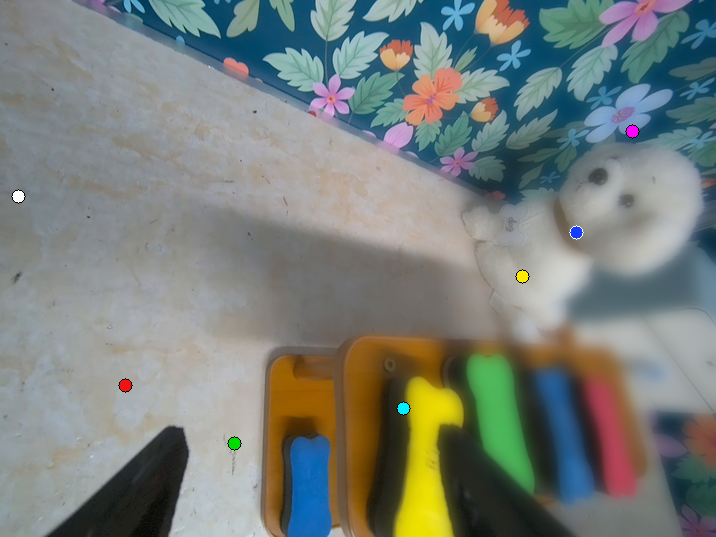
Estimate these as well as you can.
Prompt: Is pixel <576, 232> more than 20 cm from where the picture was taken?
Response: yes

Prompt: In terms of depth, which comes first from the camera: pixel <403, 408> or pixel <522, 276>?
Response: pixel <403, 408>

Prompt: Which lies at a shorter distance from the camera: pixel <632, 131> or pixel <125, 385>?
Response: pixel <125, 385>

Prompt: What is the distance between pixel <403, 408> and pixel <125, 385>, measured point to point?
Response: 21.0 cm

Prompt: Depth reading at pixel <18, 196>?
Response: 20.4 cm

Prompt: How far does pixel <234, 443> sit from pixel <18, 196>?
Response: 25.8 cm

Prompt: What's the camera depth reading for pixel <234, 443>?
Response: 24.0 cm

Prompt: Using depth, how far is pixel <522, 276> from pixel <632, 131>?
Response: 26.2 cm

